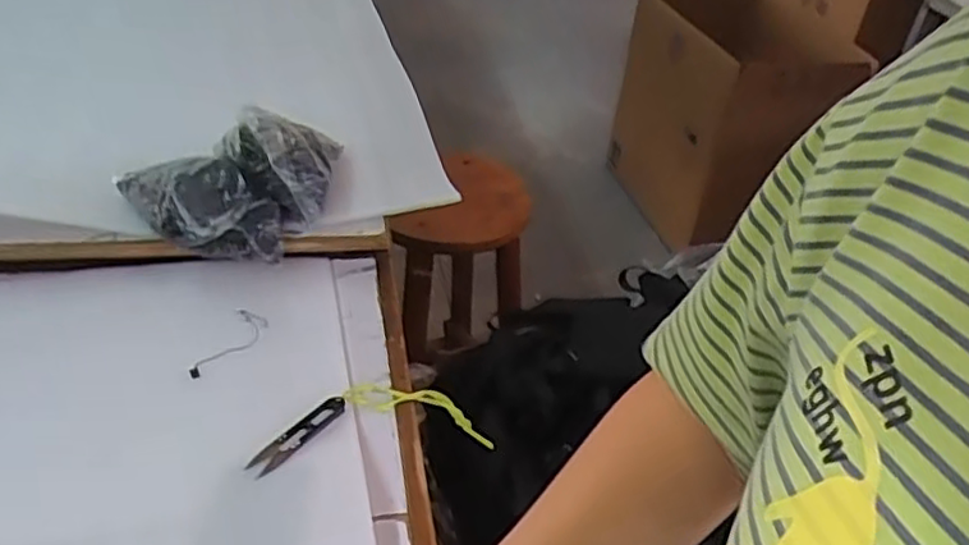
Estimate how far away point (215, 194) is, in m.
0.749
